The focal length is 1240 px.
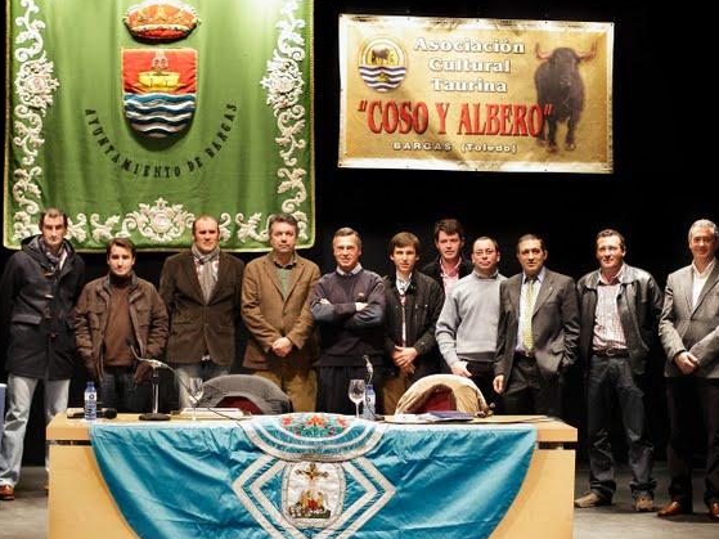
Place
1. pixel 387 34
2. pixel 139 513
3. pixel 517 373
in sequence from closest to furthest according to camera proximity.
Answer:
pixel 139 513, pixel 517 373, pixel 387 34

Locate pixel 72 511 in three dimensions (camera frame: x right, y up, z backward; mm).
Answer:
(-1032, -870, -4462)

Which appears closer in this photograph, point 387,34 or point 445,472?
point 445,472

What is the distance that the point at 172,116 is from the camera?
7700 mm

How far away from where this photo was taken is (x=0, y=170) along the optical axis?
788 cm

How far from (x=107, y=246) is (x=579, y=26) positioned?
329 centimetres

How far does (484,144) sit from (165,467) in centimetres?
398

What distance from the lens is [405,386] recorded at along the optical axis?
272 inches

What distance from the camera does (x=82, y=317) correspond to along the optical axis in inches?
281

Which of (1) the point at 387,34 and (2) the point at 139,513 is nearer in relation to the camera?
(2) the point at 139,513

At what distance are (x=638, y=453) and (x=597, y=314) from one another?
78 centimetres

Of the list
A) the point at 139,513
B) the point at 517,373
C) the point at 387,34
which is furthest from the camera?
the point at 387,34

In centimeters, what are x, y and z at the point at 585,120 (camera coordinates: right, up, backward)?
(145, 95, -797)

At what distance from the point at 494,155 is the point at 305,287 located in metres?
1.64

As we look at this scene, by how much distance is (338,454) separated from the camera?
448cm

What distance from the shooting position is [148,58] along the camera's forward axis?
7685 mm

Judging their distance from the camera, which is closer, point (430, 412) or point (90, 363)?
point (430, 412)

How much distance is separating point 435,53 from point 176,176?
179 cm

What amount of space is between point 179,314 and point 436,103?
2.11m

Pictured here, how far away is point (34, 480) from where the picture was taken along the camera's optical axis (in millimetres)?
7511

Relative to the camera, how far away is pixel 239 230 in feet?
25.4

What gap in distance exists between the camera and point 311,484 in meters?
4.48

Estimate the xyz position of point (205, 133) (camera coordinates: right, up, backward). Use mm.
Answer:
(-955, 843, -7728)
